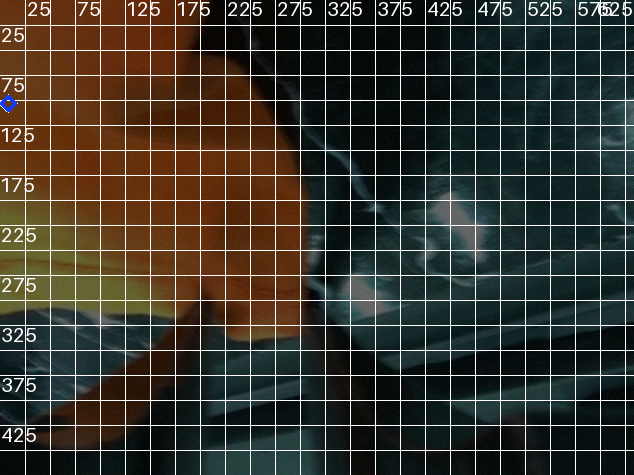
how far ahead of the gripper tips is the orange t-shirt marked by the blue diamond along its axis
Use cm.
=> about 1.1 centimeters
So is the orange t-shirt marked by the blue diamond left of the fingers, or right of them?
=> left
